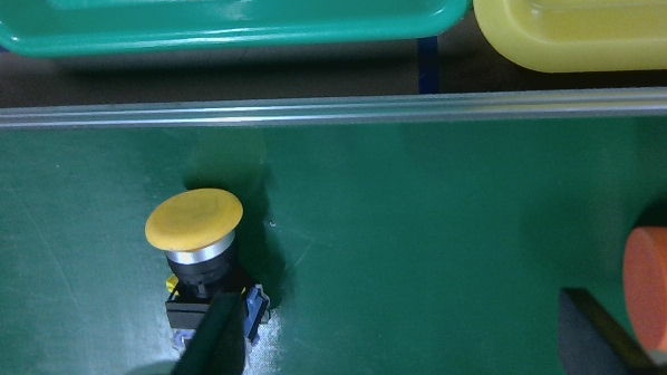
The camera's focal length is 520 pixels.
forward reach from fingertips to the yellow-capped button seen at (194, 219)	5.2 cm
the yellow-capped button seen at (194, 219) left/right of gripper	Left
